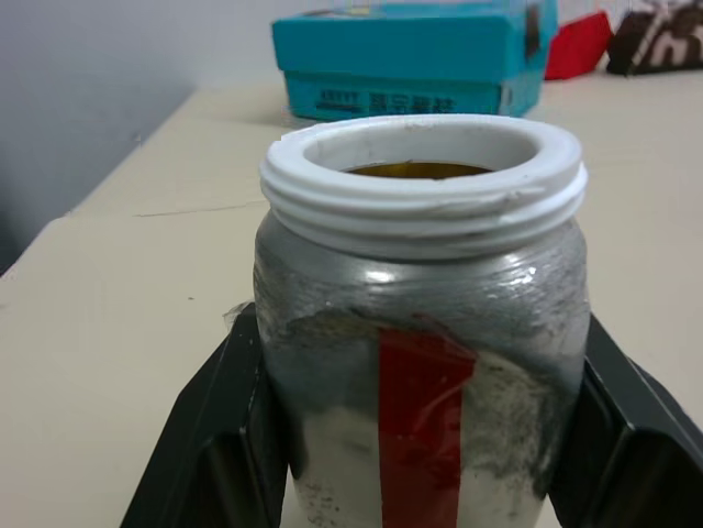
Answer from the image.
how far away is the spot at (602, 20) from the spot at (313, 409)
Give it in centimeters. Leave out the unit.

66.5

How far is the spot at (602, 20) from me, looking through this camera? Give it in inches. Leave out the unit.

21.4

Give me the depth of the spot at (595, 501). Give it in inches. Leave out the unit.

2.4

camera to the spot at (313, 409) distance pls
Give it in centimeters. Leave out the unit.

6.1

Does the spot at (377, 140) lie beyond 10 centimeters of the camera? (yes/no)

no

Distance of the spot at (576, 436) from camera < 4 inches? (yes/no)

yes

